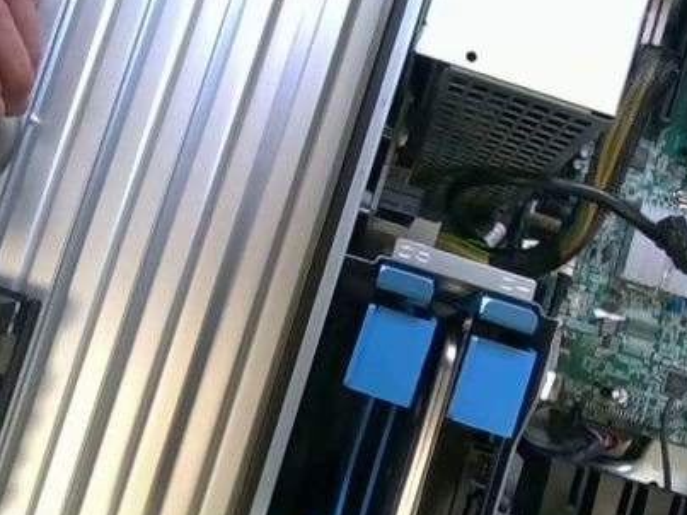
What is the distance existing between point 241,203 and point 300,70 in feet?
0.27

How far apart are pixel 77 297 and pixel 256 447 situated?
0.711 feet

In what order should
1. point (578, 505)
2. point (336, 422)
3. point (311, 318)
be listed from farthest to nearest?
point (578, 505) → point (336, 422) → point (311, 318)

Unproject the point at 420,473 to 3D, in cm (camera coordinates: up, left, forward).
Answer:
(-6.6, -2.4, 20.0)

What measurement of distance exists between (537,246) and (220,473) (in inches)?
7.94

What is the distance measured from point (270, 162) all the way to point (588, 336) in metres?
0.19

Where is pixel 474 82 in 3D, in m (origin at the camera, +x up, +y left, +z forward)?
(0.052, -0.039, 0.203)

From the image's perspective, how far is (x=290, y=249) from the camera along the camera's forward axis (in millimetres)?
366

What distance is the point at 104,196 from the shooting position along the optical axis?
370mm

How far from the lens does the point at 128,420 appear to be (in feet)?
1.16

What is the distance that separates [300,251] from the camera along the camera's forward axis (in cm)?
36.6

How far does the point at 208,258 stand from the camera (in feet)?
1.20

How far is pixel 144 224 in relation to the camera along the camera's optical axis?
14.49 inches

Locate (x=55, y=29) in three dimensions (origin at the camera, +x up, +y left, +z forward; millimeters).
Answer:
(122, 155, 383)

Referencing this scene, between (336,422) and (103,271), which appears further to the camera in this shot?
(103,271)

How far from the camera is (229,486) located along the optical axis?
348 millimetres

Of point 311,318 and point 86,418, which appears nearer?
point 311,318

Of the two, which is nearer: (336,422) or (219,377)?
(336,422)

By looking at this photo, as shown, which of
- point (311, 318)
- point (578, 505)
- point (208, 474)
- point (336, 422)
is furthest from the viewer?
point (208, 474)

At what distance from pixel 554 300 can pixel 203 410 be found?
19.0 cm

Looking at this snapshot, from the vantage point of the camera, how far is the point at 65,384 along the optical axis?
0.35m

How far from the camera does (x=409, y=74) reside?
21.4 centimetres

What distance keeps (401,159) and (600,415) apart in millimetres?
181
